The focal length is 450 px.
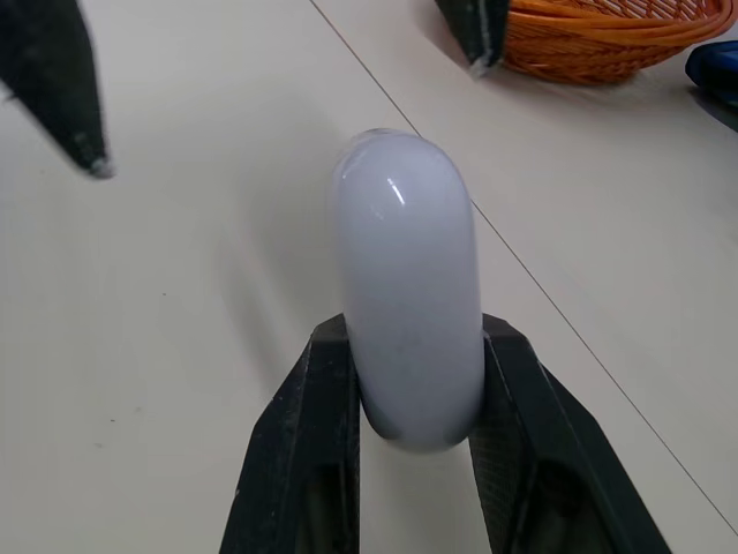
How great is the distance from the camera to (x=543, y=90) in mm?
399

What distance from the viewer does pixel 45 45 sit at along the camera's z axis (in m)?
0.076

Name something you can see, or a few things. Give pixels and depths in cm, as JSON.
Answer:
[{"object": "white earbud case", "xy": [405, 277], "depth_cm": 6.5}]

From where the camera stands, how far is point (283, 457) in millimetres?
60

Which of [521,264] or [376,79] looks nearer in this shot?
[521,264]

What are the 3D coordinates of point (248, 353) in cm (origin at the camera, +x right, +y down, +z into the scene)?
(-5.4, 3.3, 19.7)

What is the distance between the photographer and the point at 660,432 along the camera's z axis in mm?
207

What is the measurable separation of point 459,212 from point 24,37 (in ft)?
0.259

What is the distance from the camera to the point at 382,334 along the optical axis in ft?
0.221

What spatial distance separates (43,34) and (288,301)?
15.2 centimetres

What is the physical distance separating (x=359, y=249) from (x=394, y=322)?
0.012 m

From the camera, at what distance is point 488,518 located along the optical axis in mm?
72

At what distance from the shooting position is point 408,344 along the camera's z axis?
0.219 ft

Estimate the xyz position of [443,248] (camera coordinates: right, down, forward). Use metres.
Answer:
(0.011, -0.004, 0.066)

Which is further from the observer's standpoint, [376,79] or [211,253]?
[376,79]

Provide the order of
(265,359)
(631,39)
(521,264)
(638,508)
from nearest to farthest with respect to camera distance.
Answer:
1. (638,508)
2. (265,359)
3. (521,264)
4. (631,39)

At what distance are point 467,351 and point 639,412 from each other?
189 millimetres

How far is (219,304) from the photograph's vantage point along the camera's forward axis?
0.210m
